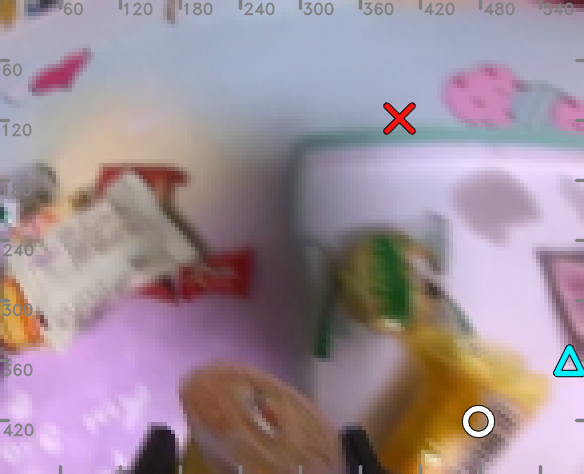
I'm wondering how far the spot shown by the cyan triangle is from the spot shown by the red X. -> 17.2 centimeters.
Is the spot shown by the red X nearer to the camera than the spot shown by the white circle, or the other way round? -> The spot shown by the white circle.
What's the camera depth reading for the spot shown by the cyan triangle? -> 19.1 centimeters.
